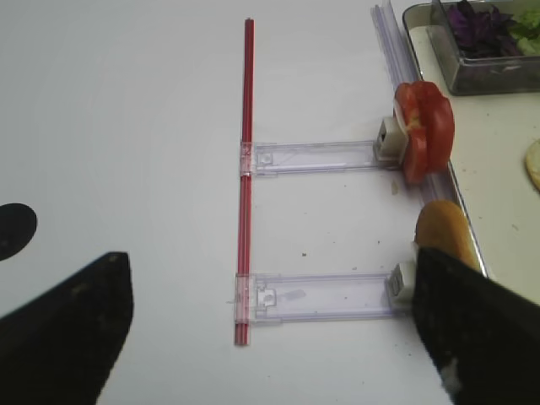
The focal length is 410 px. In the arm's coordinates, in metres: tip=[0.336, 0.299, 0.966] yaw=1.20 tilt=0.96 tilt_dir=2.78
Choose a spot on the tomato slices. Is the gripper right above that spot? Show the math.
Tomato slices: at (423, 130)
Spot straight below the gripper: (276, 386)
Error right in the image ~ 0.125 m
Error up in the image ~ 0.182 m
Image right, in the arm's axes = (cos(yaw), sin(yaw)) = (cos(1.20), sin(1.20)) = (0.362, 0.932)
Image up, in the arm's axes = (-sin(yaw), cos(yaw)) = (-0.932, 0.362)
Move = error right * image right + error up * image up = 0.125 * (0.362, 0.932) + 0.182 * (-0.932, 0.362) = (-0.124, 0.182) m
New position = tip + move = (0.336, 0.299) + (-0.124, 0.182) = (0.212, 0.481) m
Length of the move = sqrt((-0.124)**2 + 0.182**2) = 0.220 m
Lined up (within 0.02 m)? 0.220 >= 0.02, so no
